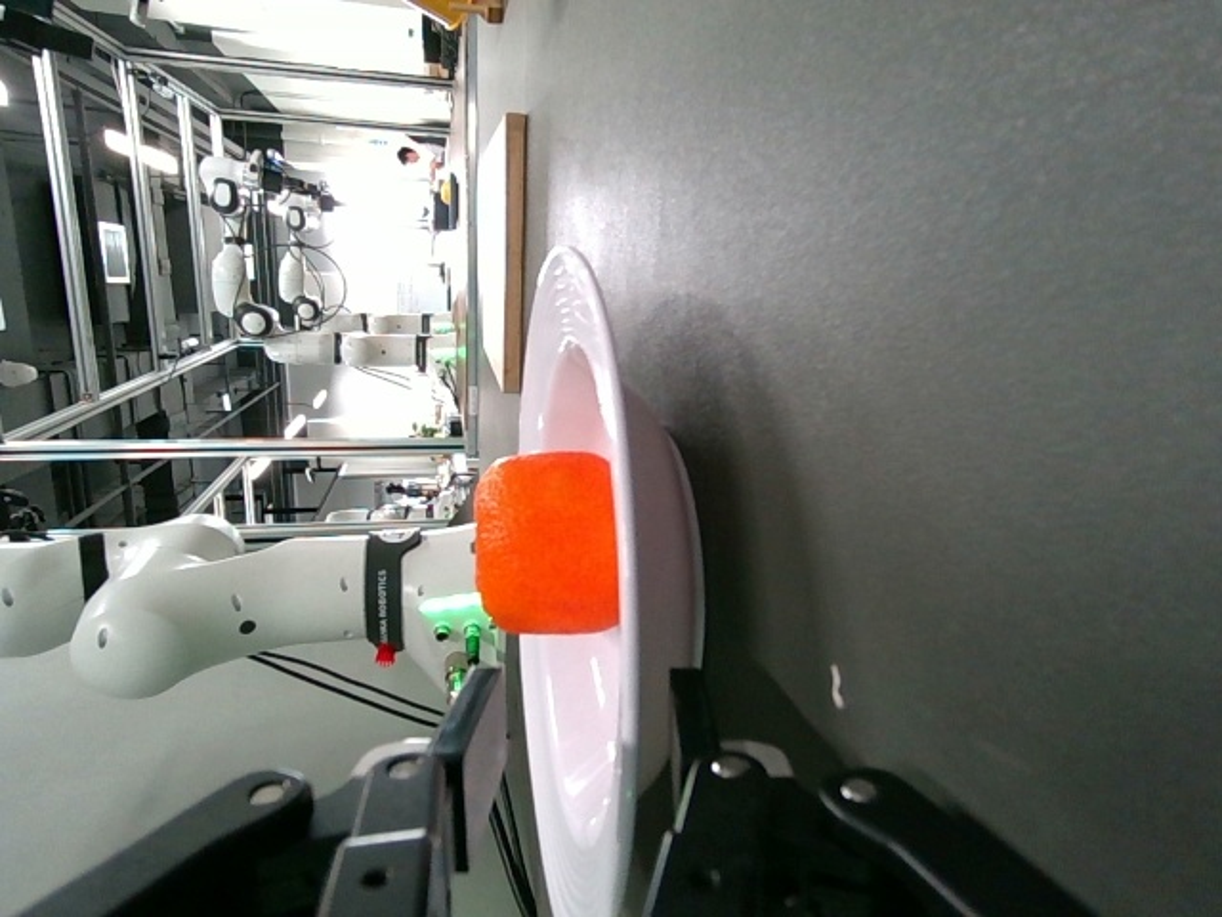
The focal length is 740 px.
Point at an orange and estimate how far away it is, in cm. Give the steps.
Position in the image: (550, 543)
Opposite edges: (547, 451), (547, 633)
Span in the image = 633 - 451 = 182 px
Actual span ≈ 5.8 cm
Depth = focal length * actual span / span in the image = 740 * 5.8 / 182 = 23.6 cm
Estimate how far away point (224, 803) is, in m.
0.11
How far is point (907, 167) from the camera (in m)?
0.12
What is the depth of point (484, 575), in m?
0.23
